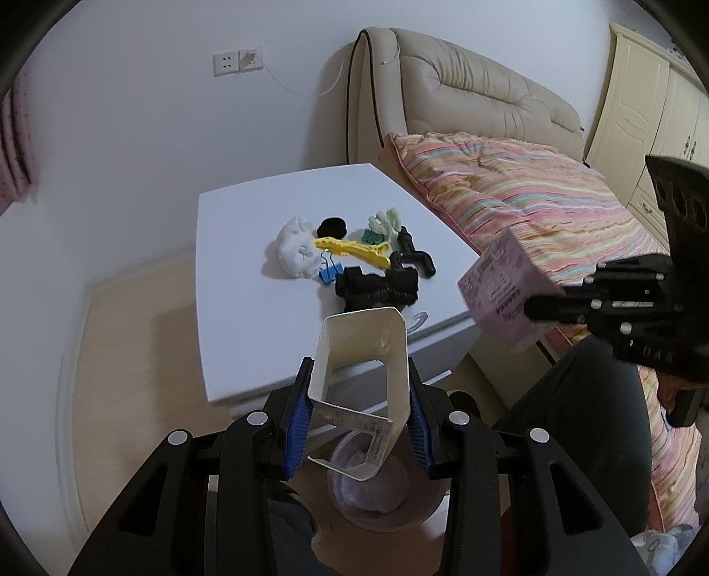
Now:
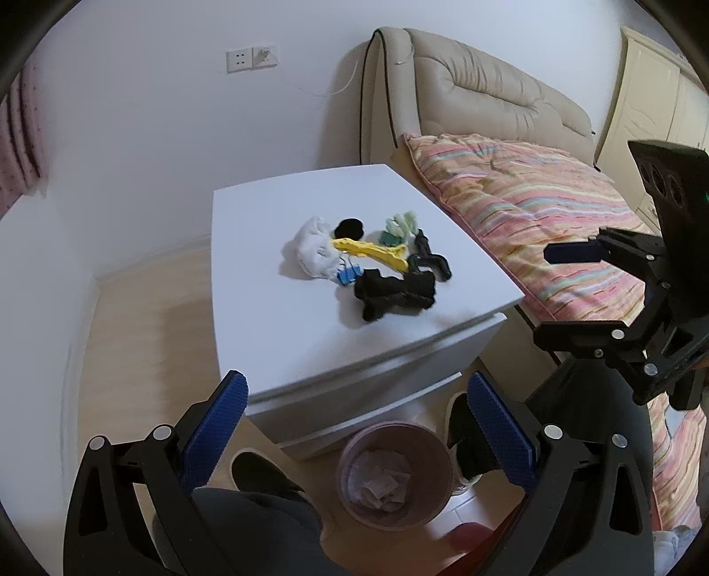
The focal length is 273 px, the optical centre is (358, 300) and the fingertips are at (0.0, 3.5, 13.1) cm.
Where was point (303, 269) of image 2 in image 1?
[285, 269]
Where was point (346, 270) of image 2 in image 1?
[328, 268]
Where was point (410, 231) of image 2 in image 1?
[393, 228]
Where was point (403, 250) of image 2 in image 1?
[386, 247]
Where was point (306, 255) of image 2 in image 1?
[287, 255]
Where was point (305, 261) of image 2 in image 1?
[286, 261]
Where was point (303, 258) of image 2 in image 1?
[284, 257]
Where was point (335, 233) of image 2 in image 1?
[318, 232]
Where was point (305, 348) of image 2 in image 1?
[287, 348]
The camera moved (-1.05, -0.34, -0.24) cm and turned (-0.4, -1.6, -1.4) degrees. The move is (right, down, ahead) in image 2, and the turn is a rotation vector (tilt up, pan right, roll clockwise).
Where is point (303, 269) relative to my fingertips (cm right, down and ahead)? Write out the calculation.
In image 1: (285, 269)
Lens distortion: small
Corrected for the turn = (285, 269) rotated by (0.4, 1.6, 1.4) degrees = (294, 266)
Disparity in x = 294 − 303 = -9 px, too small to triangulate
Depth by eye ≈ 28.3 cm
Right of the camera = (x − centre x) × depth ÷ focal length = (303 − 358) × 28.3 ÷ 273 = -5.7 cm
Down from the camera = (y − centre y) × depth ÷ focal length = (269 − 300) × 28.3 ÷ 273 = -3.2 cm
From the fingertips = (right, down, depth) − fingertips = (-5.7, -3.2, 28.3) − (0.0, 3.5, 13.1) = (-5.7, -6.7, 15.2) cm
Between the fingers? no
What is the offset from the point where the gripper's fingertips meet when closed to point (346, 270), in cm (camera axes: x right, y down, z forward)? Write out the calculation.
In image 1: (328, 268)
Lens distortion: small
Corrected for the turn = (328, 268) rotated by (0.4, 1.6, 1.4) degrees = (336, 266)
Disparity in x = 336 − 346 = -10 px
Pixels from centre = 336 − 358 = -22 px
Depth = (focal length × move right − pixels from centre × move ahead) ÷ disparity = (273 × (-1.05) − (-22) × (-0.24)) ÷ (-10) = (-286.65 − 5.28) ÷ (-10) = -291.93 ÷ (-10) = 29.2 cm
Right of the camera = (x − centre x) × depth ÷ focal length = (346 − 358) × 29.2 ÷ 273 = -1.3 cm
Down from the camera = (y − centre y) × depth ÷ focal length = (270 − 300) × 29.2 ÷ 273 = -3.2 cm
From the fingertips = (right, down, depth) − fingertips = (-1.3, -3.2, 29.2) − (0.0, 3.5, 13.1) = (-1.3, -6.7, 16.1) cm
Between the fingers? no
